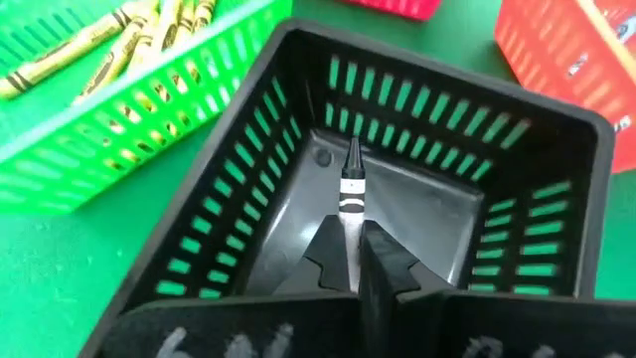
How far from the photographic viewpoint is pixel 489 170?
0.432 feet

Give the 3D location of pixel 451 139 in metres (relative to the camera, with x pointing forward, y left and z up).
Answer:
(0.128, -0.052, 0.016)

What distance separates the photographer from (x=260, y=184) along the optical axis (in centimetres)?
13.0

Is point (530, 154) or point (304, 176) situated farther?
point (304, 176)

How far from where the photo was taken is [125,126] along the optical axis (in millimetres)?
139

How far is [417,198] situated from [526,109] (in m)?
0.056

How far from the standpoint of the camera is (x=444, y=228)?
14.0cm

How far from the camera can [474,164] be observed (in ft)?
0.432

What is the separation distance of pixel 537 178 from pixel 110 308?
139mm

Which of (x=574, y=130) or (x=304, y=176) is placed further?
(x=304, y=176)

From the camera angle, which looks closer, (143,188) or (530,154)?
(530,154)

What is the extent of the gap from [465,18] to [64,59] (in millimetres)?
219

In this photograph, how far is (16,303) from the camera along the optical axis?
0.136 metres

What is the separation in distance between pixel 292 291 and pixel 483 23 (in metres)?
0.187

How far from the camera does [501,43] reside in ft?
0.555

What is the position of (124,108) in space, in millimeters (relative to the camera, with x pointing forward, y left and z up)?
(136, 83, 30)

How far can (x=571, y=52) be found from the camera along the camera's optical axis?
0.121 m

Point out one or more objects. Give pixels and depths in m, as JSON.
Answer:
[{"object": "small black slotted plastic tray", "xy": [297, 60], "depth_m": 0.119}]
